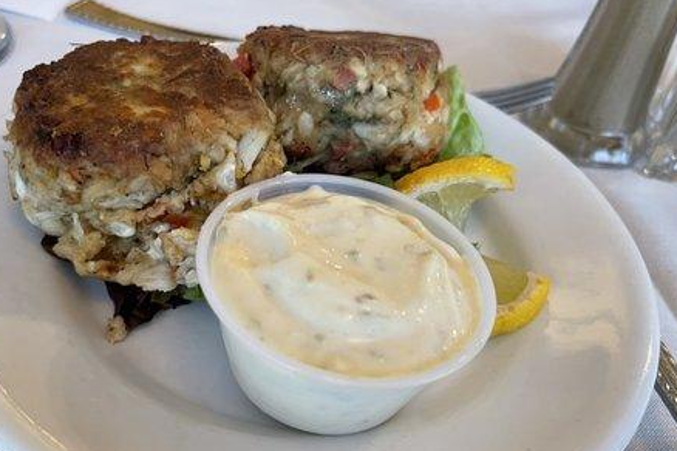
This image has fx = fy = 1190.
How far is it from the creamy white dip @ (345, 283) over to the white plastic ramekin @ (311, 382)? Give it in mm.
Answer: 25
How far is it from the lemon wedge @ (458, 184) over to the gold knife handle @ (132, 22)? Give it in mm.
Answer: 164
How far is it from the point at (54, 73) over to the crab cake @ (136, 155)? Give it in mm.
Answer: 43
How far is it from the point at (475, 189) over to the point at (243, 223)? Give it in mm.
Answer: 79
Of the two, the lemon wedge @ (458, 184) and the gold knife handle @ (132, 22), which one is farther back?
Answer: gold knife handle
